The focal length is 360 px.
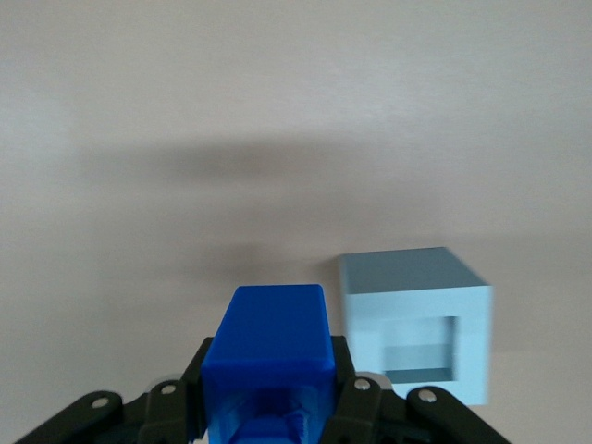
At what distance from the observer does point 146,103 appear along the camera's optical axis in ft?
0.919

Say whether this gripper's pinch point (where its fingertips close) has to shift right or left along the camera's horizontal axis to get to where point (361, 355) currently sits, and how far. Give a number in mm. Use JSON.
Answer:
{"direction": "right", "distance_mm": 51}

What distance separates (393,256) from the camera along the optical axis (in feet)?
0.953

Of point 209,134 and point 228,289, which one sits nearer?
point 209,134

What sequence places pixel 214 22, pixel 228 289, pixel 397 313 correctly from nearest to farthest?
pixel 397 313 < pixel 214 22 < pixel 228 289

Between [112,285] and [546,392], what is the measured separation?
1.364 ft

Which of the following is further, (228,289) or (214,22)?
(228,289)

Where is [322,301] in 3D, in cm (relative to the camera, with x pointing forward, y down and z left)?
(15.9, 3.5, -1.0)

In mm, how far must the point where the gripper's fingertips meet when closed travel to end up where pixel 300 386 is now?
43

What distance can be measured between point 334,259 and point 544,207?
0.177m

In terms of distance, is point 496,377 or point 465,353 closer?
point 465,353

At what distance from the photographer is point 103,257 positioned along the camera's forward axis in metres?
0.315

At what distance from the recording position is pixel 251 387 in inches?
4.44

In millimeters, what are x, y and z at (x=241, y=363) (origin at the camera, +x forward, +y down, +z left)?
(114, 45, 19)

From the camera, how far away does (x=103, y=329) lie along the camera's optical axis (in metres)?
0.334

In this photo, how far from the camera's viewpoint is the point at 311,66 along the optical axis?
0.883 feet

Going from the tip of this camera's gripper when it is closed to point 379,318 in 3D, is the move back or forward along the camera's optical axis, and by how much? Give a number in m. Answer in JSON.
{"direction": "forward", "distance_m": 0.078}

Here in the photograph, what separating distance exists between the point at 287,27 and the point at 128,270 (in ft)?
0.798

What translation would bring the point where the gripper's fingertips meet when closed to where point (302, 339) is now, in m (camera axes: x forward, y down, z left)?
(-0.029, -0.012, -0.010)

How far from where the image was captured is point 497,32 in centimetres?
25.8

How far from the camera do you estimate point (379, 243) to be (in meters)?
0.302

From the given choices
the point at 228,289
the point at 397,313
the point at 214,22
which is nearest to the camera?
the point at 397,313

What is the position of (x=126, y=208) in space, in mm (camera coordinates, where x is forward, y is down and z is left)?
(303, -12, 148)

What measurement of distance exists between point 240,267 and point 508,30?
0.278 meters

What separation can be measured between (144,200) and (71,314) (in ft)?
0.451

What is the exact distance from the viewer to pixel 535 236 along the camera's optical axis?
0.296 meters

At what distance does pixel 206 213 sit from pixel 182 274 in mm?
61
